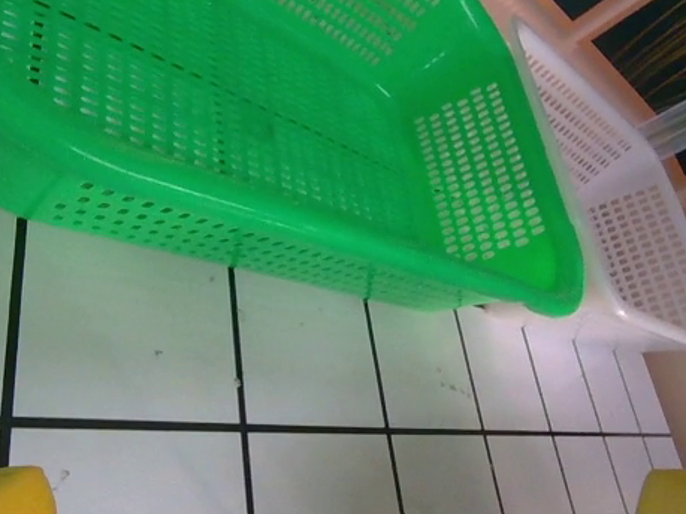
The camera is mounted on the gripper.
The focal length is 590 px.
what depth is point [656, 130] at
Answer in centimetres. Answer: About 79.4 cm.
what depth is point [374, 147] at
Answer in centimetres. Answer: About 43.9 cm.
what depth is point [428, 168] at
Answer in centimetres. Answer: About 45.7 cm.
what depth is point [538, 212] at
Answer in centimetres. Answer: About 39.8 cm.
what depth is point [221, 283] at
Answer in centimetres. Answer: About 29.0 cm.
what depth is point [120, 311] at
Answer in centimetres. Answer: About 24.4 cm.
